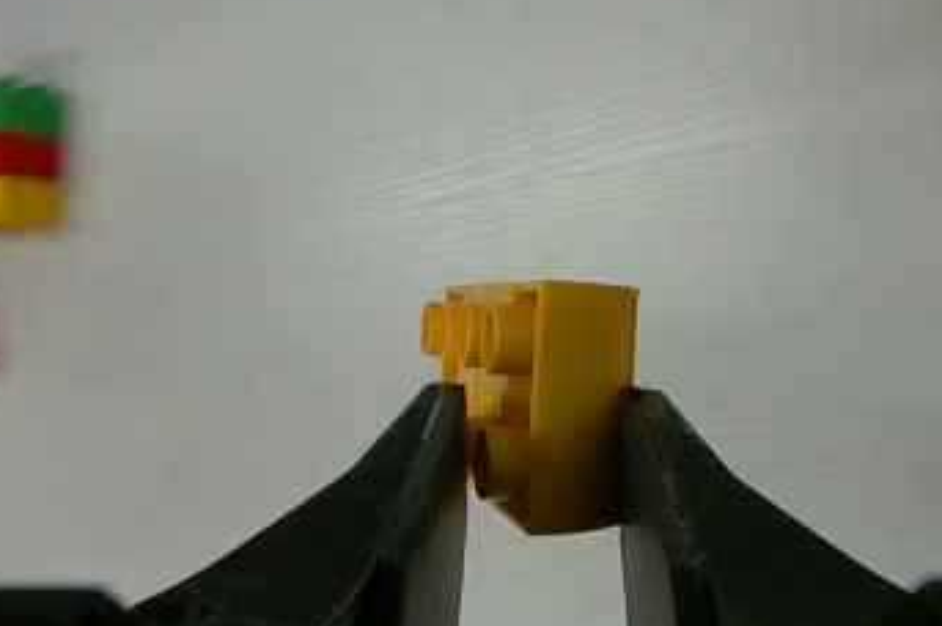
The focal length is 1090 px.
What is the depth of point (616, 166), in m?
0.362
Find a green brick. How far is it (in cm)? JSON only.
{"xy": [6, 100], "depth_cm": 44.9}
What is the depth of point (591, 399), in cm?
13.8
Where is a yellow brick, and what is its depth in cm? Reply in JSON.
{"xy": [542, 352], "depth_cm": 13.6}
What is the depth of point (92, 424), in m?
0.456
